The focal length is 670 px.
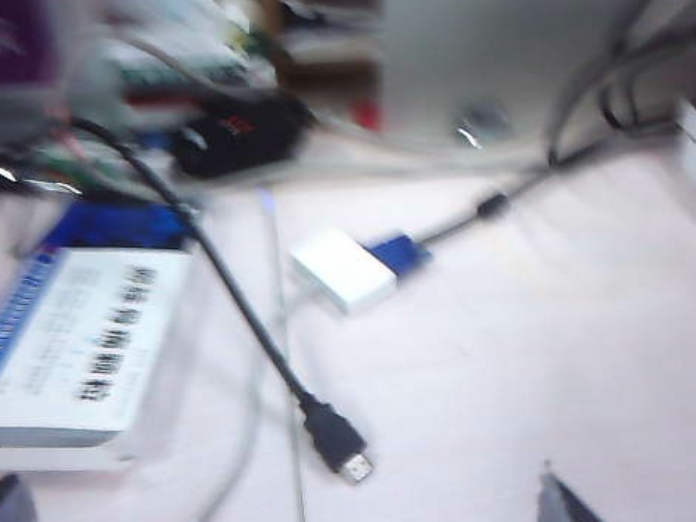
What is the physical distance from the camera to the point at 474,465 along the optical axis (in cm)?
33.1

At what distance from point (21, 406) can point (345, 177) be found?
0.939ft

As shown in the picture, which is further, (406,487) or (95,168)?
(95,168)

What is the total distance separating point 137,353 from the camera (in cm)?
36.5

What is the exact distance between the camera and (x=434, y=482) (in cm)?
32.4

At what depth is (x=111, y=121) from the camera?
1.726ft

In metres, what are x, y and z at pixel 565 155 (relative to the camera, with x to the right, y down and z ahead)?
(0.175, -0.085, 0.538)

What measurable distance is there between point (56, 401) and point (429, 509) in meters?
0.19

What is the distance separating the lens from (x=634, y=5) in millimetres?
517

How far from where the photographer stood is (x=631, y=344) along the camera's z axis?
0.39 meters

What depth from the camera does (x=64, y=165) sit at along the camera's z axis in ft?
1.66

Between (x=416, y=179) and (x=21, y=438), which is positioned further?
(x=416, y=179)

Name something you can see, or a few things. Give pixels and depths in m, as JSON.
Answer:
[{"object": "black plug", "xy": [341, 440], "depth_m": 0.331}, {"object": "blue-and-white box", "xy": [67, 345], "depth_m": 0.370}, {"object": "white adapter", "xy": [344, 273], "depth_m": 0.423}]

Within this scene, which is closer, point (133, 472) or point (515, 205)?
point (133, 472)

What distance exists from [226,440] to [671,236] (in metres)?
0.32

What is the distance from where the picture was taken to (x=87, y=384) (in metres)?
0.35

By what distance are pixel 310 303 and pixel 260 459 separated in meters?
0.11

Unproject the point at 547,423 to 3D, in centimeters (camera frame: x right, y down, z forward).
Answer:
(10.1, 8.3, 34.6)
